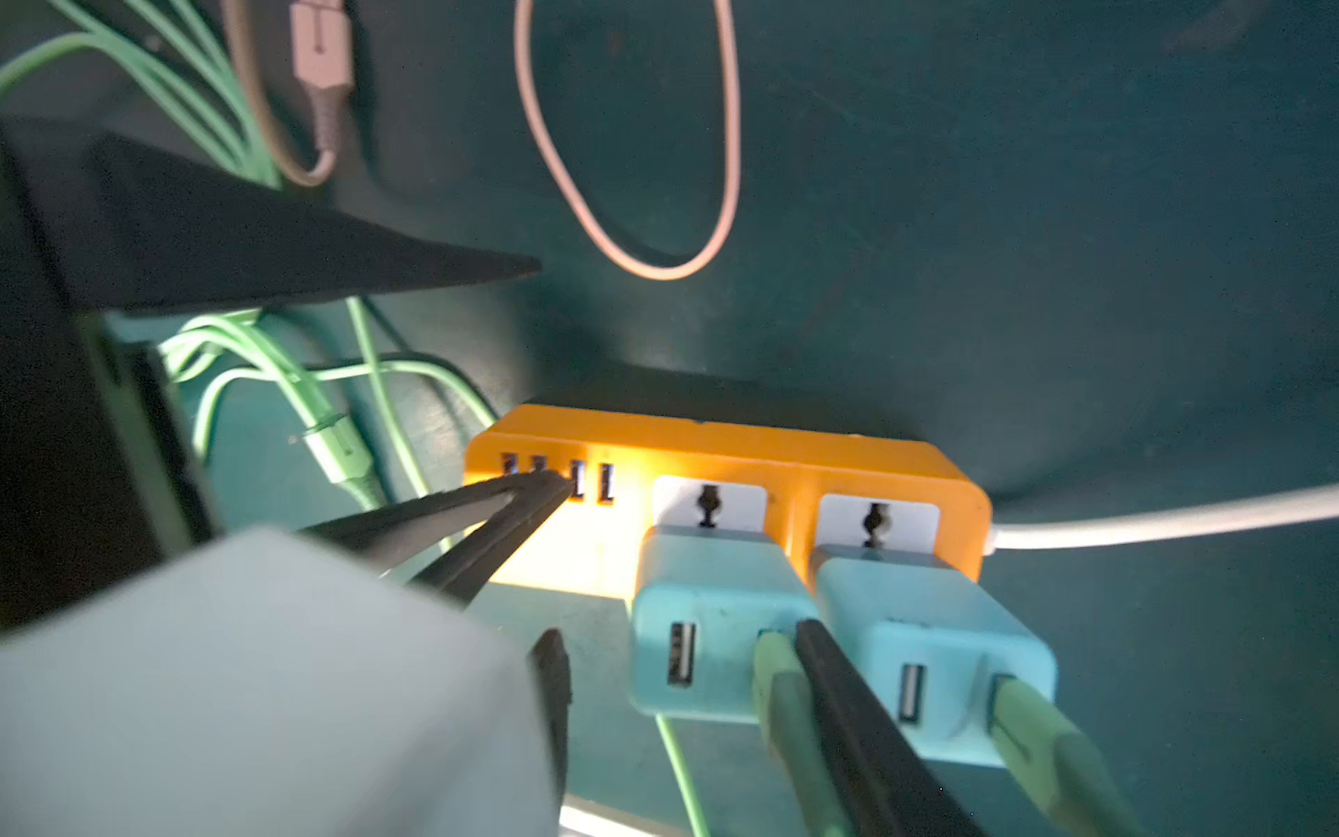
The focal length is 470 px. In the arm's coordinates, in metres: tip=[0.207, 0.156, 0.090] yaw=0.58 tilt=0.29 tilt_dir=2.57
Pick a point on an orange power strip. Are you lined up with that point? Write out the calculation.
Orange power strip: at (723, 443)
Going straight down, the gripper lands at: (674, 655)
Gap right in the image ≈ 0.009 m
Gap up in the image ≈ 0.028 m
Image right, in the arm's axes = (cos(yaw), sin(yaw)) = (cos(0.58), sin(0.58)) = (0.836, 0.548)
Image up, in the arm's axes = (-sin(yaw), cos(yaw)) = (-0.548, 0.836)
Move = gap right × image right + gap up × image up = 0.009 × (0.836, 0.548) + 0.028 × (-0.548, 0.836) = (-0.008, 0.028) m
Goal = tip + move = (0.207, 0.156) + (-0.008, 0.028) = (0.199, 0.184) m
Length of the move = √((-0.008)² + 0.028²) = 0.029 m
Lined up (within 0.02 m)? 0.029 ≥ 0.02, so no
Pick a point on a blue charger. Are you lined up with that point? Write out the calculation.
Blue charger: at (694, 593)
Going straight down, the gripper lands at: (674, 655)
Gap right in the image ≈ 0.004 m
Gap up in the image ≈ 0.011 m
Image right, in the arm's axes = (cos(yaw), sin(yaw)) = (cos(0.58), sin(0.58)) = (0.836, 0.548)
Image up, in the arm's axes = (-sin(yaw), cos(yaw)) = (-0.548, 0.836)
Move = gap right × image right + gap up × image up = 0.004 × (0.836, 0.548) + 0.011 × (-0.548, 0.836) = (-0.003, 0.011) m
Goal = tip + move = (0.207, 0.156) + (-0.003, 0.011) = (0.204, 0.167) m
Length of the move = √((-0.003)² + 0.011²) = 0.011 m
Lined up (within 0.02 m)? 0.011 < 0.02, so yes
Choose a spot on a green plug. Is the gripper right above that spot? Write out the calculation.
Green plug: at (780, 695)
Going straight down, the gripper lands at: (674, 655)
Gap right in the image ≈ 0.020 m
Gap up in the image ≈ 0.006 m (measured parallel to the ground, though from here the point appears below the landing spot)
Image right, in the arm's axes = (cos(yaw), sin(yaw)) = (cos(0.58), sin(0.58)) = (0.836, 0.548)
Image up, in the arm's axes = (-sin(yaw), cos(yaw)) = (-0.548, 0.836)
Move = gap right × image right + gap up × image up = 0.020 × (0.836, 0.548) + 0.006 × (-0.548, 0.836) = (0.013, 0.016) m
Goal = tip + move = (0.207, 0.156) + (0.013, 0.016) = (0.220, 0.172) m
Length of the move = √(0.013² + 0.016²) = 0.021 m
Lined up (within 0.02 m)? 0.021 ≥ 0.02, so no
